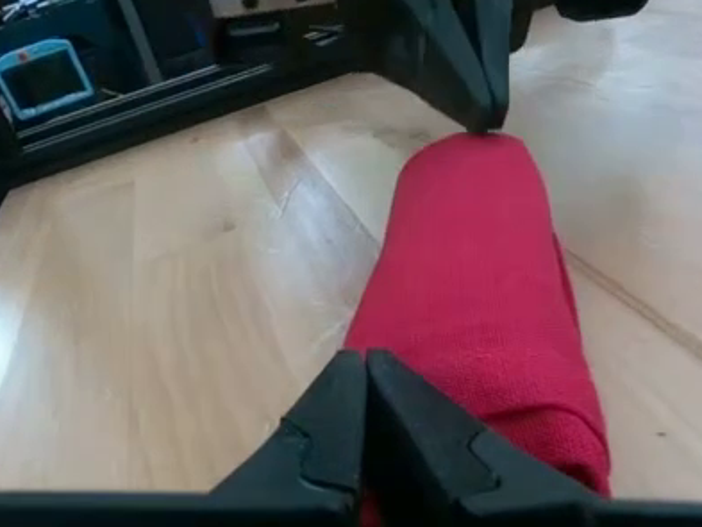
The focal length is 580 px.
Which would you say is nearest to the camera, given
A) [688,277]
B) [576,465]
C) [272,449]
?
[272,449]

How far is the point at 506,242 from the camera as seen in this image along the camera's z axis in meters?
0.13

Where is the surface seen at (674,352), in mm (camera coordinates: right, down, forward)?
(68, 19, 126)

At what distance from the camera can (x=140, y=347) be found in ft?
0.57

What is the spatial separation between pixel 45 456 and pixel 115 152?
9.43 inches

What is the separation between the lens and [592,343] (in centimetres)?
13.5

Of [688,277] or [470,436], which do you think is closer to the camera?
[470,436]

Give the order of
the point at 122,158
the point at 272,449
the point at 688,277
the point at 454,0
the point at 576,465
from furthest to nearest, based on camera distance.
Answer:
the point at 122,158, the point at 454,0, the point at 688,277, the point at 576,465, the point at 272,449

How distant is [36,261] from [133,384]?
10.8cm

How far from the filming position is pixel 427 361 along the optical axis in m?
0.10

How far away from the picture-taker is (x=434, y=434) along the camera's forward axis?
7.2cm

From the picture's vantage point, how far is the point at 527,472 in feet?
0.21

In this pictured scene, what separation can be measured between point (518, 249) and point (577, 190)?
7.0 centimetres

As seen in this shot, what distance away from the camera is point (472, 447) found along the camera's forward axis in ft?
0.23

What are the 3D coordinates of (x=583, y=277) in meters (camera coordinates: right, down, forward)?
(0.060, 0.004, 0.154)

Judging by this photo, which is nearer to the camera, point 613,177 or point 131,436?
point 131,436

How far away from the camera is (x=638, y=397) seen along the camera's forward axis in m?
0.12

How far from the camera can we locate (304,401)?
0.08 meters

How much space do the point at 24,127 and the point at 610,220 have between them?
0.33 metres

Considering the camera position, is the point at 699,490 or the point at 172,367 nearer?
the point at 699,490

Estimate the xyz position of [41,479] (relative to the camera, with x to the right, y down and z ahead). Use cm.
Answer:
(-7.6, 5.3, 13.6)

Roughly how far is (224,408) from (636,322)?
0.10 meters

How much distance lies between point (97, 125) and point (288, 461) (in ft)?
1.08
